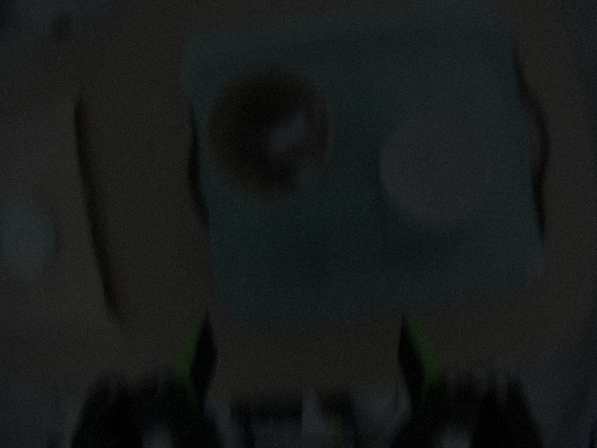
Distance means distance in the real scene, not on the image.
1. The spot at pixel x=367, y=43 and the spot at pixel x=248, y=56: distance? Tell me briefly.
About 5.4 inches, straight-line.
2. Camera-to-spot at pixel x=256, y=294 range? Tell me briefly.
About 15.1 inches.
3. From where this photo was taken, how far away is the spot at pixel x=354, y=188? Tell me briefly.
I'd estimate 14.2 inches.
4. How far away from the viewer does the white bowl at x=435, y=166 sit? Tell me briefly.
That's 13.1 inches.
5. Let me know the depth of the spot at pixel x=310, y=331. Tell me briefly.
Approximately 16.3 inches.
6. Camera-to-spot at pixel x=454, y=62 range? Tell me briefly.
Somewhere near 12.0 inches.
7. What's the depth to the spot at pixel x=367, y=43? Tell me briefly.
Somewhere near 12.6 inches.
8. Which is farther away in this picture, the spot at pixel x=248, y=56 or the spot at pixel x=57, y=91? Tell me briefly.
The farther one is the spot at pixel x=57, y=91.
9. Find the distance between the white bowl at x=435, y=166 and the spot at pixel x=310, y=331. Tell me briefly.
roughly 9.7 inches
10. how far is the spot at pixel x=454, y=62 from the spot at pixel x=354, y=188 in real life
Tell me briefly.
Straight line: 7.2 inches.
